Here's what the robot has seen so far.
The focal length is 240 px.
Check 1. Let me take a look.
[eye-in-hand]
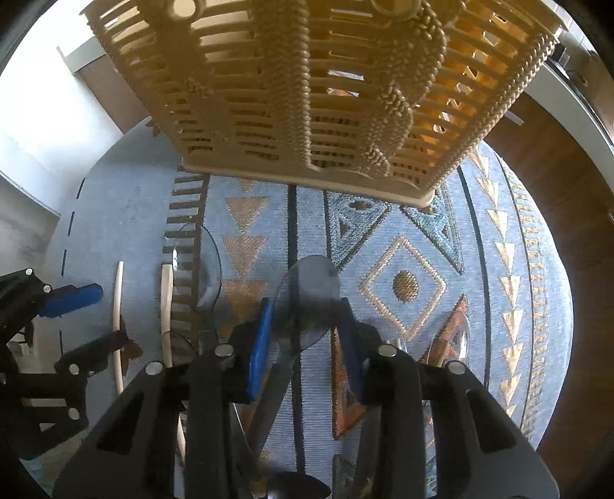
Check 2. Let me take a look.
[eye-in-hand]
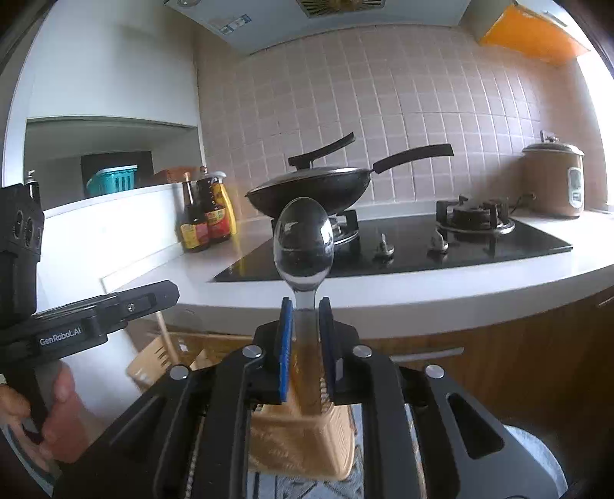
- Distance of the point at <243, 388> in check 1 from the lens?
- 6.3 centimetres
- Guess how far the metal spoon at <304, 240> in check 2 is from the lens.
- 11.9 centimetres
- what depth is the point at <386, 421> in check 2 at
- 4.7 centimetres
